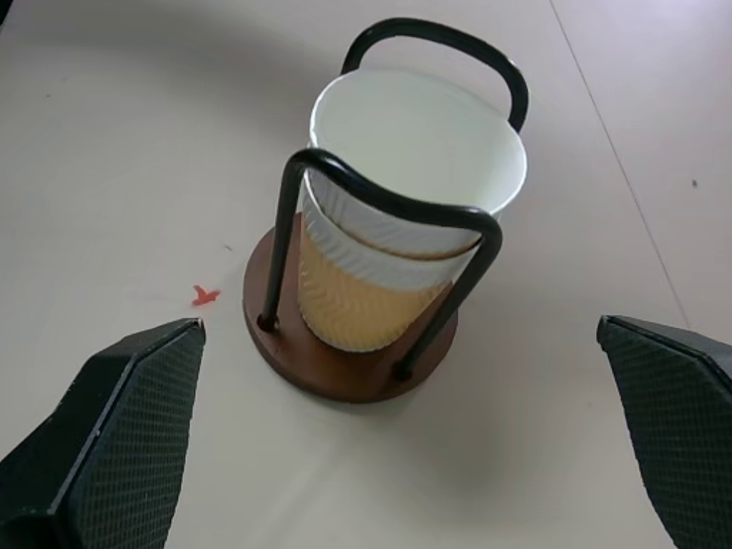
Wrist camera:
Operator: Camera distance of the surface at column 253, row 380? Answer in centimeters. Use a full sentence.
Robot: Relative to the camera, the surface at column 253, row 380 sits at a depth of 25 centimeters.
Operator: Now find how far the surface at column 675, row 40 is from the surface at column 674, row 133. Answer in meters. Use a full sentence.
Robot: The segment joining the surface at column 674, row 133 and the surface at column 675, row 40 has a length of 0.13 meters.
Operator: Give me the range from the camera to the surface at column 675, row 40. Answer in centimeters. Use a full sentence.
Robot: The surface at column 675, row 40 sits 50 centimeters from the camera.
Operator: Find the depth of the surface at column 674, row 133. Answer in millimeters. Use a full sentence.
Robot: The range from the camera to the surface at column 674, row 133 is 424 millimeters.
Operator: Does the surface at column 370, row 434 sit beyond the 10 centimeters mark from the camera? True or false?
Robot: True.
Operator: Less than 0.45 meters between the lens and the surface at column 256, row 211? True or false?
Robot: True.
